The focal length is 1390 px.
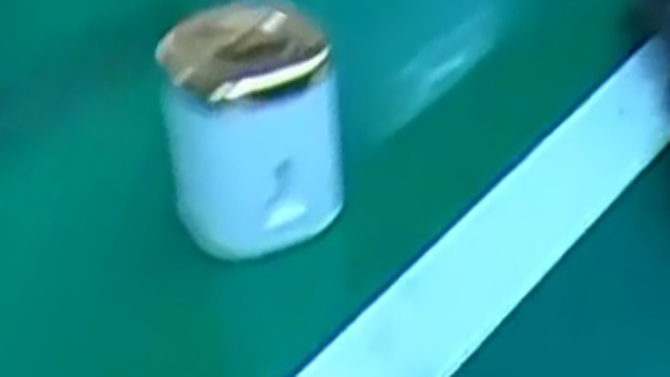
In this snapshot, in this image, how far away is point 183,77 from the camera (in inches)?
18.77

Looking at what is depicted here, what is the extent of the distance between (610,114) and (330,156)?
0.393ft

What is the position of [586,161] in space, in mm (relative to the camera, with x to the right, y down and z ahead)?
(97, -10, 531)

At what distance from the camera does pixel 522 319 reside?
45.6 cm

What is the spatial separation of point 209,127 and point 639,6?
278 mm

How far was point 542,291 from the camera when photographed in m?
0.47

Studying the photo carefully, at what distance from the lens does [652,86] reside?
1.779 ft

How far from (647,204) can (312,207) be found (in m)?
0.12

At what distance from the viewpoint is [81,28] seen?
0.84 metres

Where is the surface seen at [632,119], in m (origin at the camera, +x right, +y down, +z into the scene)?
(0.116, -0.027, 0.538)

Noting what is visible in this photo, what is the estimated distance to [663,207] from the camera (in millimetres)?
492

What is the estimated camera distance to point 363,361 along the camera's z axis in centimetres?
45.9

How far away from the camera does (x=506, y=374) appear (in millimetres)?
441

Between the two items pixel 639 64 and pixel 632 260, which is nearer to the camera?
pixel 632 260

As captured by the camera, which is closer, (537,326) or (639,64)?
(537,326)

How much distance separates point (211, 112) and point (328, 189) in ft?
0.20

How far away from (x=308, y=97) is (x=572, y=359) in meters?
0.12

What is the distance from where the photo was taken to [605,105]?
1.799 feet

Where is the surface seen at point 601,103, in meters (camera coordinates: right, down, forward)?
(0.106, -0.034, 0.549)
